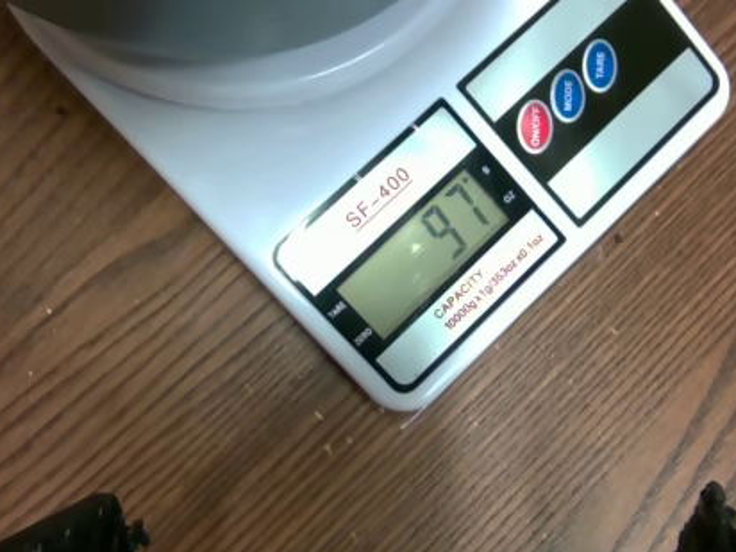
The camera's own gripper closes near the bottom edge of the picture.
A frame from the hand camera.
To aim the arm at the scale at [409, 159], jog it 0.1 cm to the left and 4.1 cm up.
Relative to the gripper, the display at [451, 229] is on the right.
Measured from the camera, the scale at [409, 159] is 16.6 cm away.
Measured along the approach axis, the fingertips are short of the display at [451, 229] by 9.2 cm.
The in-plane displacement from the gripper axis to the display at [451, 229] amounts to 1.1 cm to the right and 2.3 cm up.
